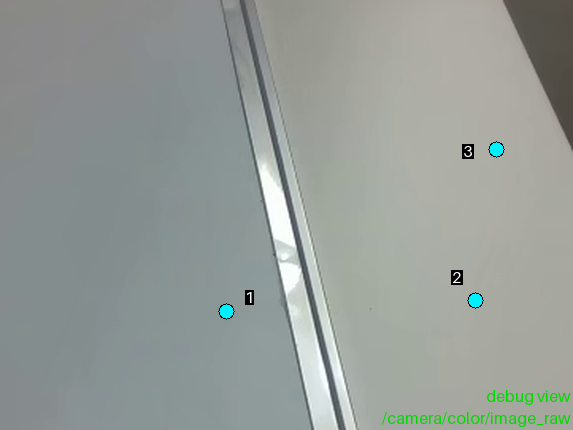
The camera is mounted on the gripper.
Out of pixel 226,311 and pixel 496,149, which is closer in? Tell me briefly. Should be pixel 226,311.
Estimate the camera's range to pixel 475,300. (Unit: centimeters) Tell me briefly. It's 45.7cm away.
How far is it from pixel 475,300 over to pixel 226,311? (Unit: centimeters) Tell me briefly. Close to 14.2cm.
